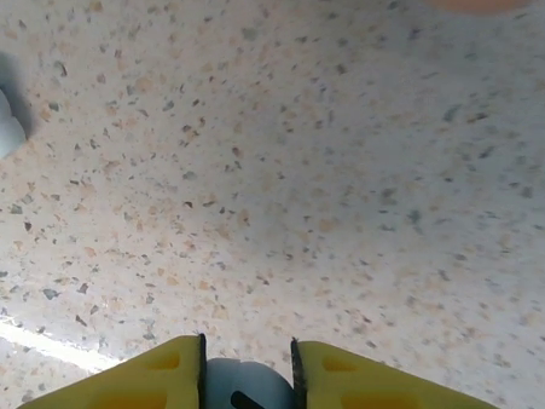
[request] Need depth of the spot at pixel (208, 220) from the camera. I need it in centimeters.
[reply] Roughly 13.8 cm from the viewpoint.
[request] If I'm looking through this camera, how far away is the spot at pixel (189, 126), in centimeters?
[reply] It's roughly 13.2 cm from the lens.
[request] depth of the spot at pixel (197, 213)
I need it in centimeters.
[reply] 13.7 cm or so.
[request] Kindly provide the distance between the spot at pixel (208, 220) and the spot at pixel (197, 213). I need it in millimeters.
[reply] The distance is about 4 mm.
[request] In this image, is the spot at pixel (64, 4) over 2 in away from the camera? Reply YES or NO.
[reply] YES.
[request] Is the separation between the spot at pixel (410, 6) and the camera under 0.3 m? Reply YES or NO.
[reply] YES.
